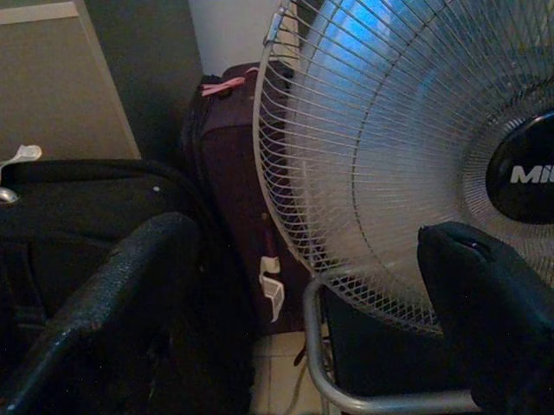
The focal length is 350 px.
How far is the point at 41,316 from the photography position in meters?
0.467

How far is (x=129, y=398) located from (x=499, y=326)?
71mm

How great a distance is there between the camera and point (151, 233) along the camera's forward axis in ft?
0.266

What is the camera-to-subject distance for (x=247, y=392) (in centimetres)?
79.3

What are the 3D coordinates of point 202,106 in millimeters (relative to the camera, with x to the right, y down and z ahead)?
(-146, -189, 663)

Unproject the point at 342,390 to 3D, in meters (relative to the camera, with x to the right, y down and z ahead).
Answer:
(0.074, 0.217, 0.417)

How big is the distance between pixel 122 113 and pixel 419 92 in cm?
53.4

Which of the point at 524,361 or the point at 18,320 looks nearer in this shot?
the point at 524,361

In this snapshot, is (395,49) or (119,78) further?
(119,78)

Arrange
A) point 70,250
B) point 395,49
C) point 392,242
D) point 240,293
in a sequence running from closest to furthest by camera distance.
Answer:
1. point 395,49
2. point 392,242
3. point 70,250
4. point 240,293

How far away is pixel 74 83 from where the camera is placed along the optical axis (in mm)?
605

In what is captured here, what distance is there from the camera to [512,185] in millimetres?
258

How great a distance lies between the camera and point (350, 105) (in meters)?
0.265

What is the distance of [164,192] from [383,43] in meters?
0.383

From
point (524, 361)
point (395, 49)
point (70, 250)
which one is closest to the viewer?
point (524, 361)

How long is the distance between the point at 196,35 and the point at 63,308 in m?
1.138

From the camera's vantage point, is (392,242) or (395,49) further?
(392,242)

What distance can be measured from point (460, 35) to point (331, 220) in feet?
0.578

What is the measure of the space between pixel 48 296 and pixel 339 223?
0.393 meters

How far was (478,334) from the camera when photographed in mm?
74

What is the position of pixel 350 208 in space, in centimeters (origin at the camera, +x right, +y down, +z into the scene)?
(6.2, 0.1, 31.3)

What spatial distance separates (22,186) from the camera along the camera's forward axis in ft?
1.793

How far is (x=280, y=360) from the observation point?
88.0cm
